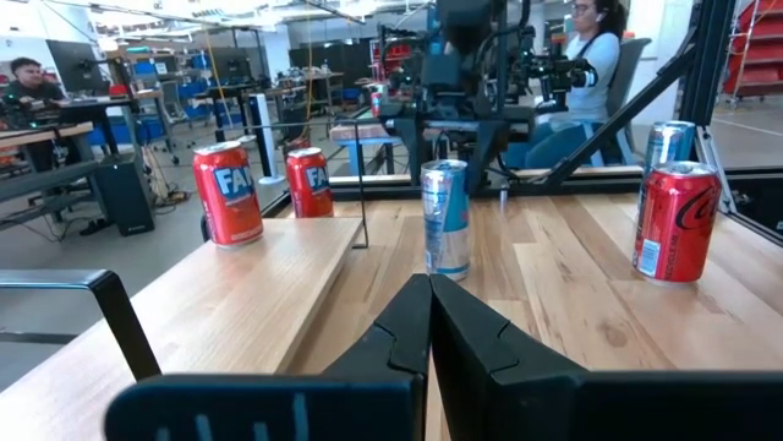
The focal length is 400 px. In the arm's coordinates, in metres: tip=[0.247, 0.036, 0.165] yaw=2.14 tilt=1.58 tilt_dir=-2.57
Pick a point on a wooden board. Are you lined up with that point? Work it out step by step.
Wooden board: pixel (226, 310)
Spot straight below the gripper: below the image
Error right in the image ≈ -0.176 m
Error up in the image ≈ 0.218 m
Image right, in the arm's axes = (cos(yaw), sin(yaw)) = (cos(2.14), sin(2.14)) = (-0.539, 0.842)
Image up, in the arm's axes = (-sin(yaw), cos(yaw)) = (-0.842, -0.539)
Move = error right · image right + error up · image up = -0.176 · (-0.539, 0.842) + 0.218 · (-0.842, -0.539) = (-0.089, -0.266) m
New position = tip + move = (0.247, 0.036) + (-0.089, -0.266) = (0.158, -0.230) m
Distance to move = √((-0.089)² + (-0.266)²) = 0.280 m
Lined up (within 0.02 m)? 0.280 ≥ 0.02, so no
